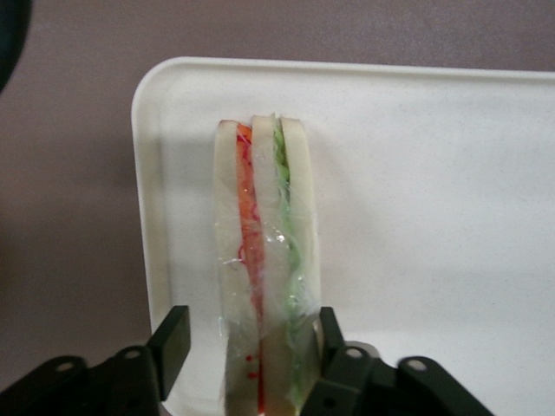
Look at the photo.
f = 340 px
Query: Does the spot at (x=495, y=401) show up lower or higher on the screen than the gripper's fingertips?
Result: The spot at (x=495, y=401) is lower in the photo.
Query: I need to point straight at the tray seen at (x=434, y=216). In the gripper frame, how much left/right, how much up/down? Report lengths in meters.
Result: Go 0.105 meters right and 0.043 meters up.
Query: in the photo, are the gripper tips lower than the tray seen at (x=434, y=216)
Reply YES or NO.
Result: YES.
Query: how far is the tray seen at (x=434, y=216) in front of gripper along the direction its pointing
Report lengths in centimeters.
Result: I'd say 4.5 centimeters.
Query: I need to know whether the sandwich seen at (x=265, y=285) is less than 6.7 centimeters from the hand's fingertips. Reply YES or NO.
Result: YES
